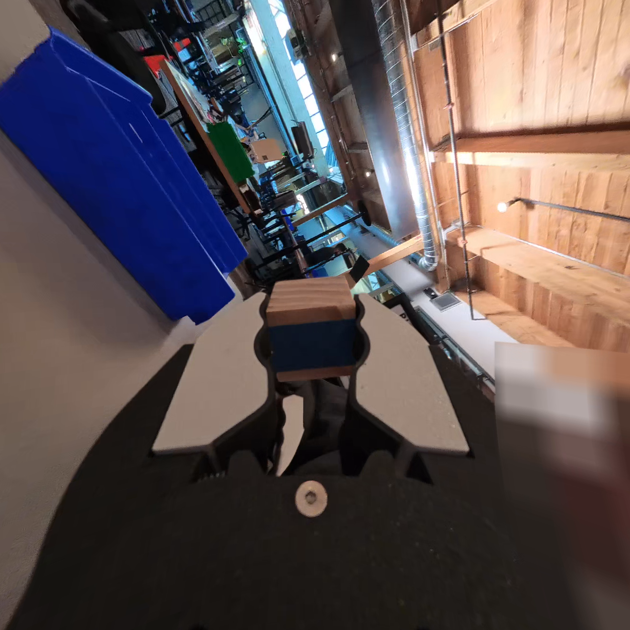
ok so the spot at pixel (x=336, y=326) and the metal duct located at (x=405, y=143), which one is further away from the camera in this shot The metal duct located at (x=405, y=143) is deeper.
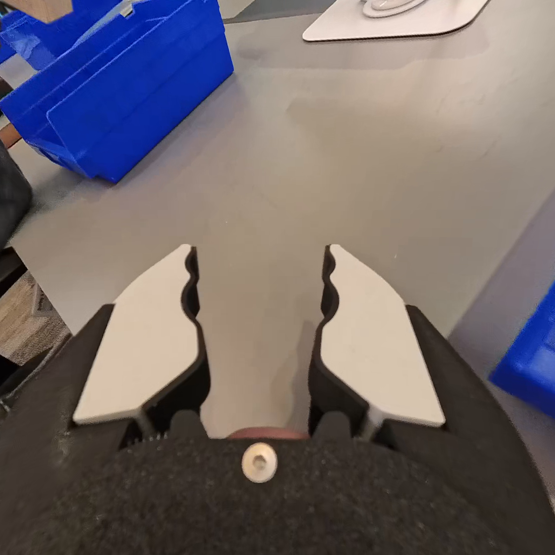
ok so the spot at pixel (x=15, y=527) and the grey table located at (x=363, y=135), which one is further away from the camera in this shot The grey table located at (x=363, y=135) is deeper.
